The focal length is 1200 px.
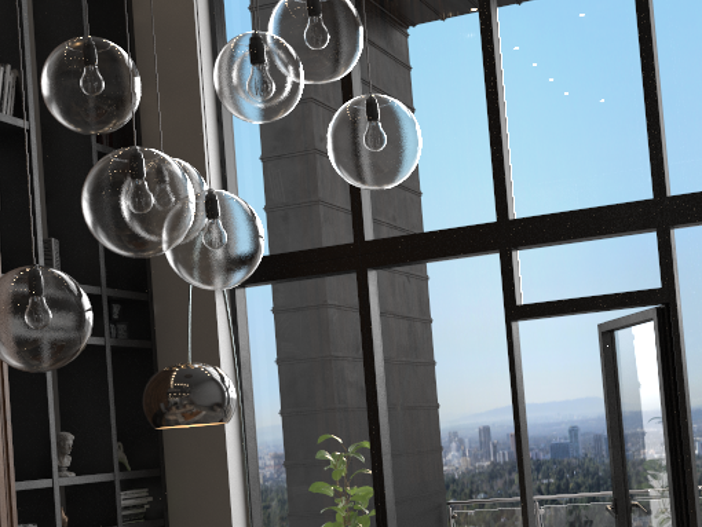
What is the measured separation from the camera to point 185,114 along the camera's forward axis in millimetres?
7250

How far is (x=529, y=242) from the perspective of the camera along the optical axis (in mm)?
6440

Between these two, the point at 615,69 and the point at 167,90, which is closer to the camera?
the point at 615,69

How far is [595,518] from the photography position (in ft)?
35.4

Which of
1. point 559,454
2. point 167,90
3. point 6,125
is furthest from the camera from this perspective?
point 559,454

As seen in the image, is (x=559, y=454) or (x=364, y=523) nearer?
(x=364, y=523)

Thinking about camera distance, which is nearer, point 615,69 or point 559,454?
point 615,69

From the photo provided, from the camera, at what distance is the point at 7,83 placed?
253 inches

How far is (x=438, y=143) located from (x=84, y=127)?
3.97 meters

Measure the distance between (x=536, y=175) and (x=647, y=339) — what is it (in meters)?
1.08

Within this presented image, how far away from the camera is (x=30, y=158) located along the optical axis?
6.42 metres

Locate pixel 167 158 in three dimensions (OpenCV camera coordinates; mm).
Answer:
(-389, -219, 2643)

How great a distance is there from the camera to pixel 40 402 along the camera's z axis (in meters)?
6.26

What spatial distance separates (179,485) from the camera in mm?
7020

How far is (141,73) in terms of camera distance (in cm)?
741

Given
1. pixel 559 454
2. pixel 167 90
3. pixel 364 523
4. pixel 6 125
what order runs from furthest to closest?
pixel 559 454
pixel 167 90
pixel 364 523
pixel 6 125

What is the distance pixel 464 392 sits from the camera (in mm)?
6620

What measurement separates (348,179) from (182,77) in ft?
14.6

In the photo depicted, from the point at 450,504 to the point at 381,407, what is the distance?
26.2 inches

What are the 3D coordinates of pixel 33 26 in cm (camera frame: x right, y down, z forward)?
(-179, -133, 715)

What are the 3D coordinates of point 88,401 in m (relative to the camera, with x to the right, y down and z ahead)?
(-1.44, 0.77, 6.75)

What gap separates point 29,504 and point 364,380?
1.92 meters

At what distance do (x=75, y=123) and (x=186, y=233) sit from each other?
0.56 meters
